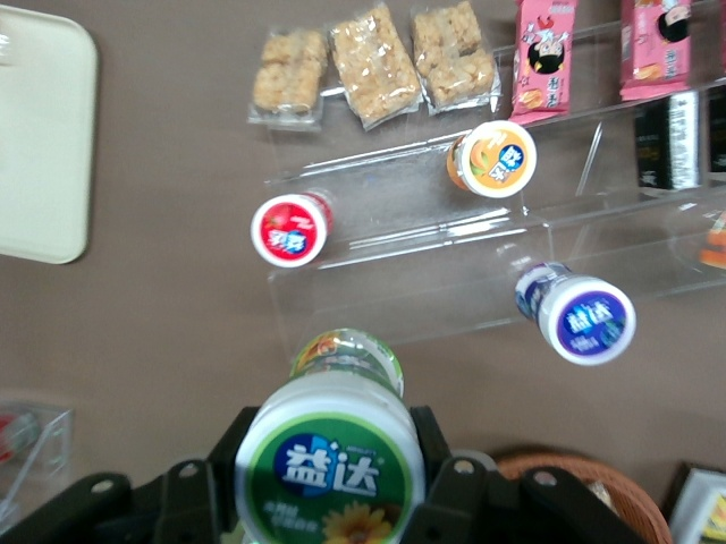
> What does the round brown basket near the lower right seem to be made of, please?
Woven wicker
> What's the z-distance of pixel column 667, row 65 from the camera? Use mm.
396mm
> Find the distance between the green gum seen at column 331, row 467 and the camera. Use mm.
117mm
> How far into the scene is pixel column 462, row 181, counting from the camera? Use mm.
366mm
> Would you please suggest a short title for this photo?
Robot gripper among snacks
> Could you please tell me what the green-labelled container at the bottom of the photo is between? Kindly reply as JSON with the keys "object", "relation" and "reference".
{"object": "green-labelled container", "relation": "between", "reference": "black gripper fingers"}
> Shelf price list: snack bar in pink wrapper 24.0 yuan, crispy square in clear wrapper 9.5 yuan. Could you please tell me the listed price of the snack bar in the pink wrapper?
The snack bar in the pink wrapper is listed at 24.0 yuan.
